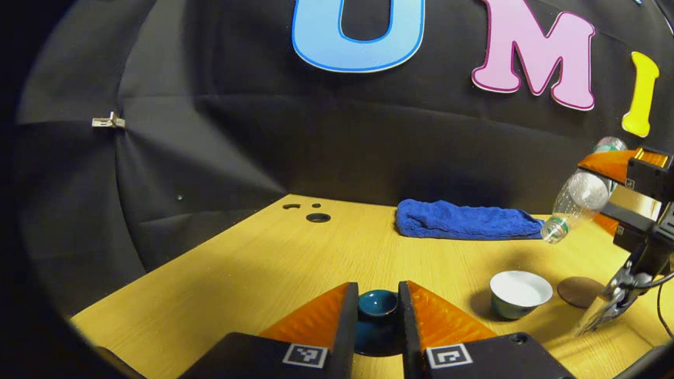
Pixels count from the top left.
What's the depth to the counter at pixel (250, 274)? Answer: approx. 314 millimeters
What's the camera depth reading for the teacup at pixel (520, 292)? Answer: approx. 207 millimeters
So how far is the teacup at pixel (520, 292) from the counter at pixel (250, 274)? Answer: approx. 347 millimeters
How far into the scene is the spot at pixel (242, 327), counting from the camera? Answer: approx. 209 millimeters
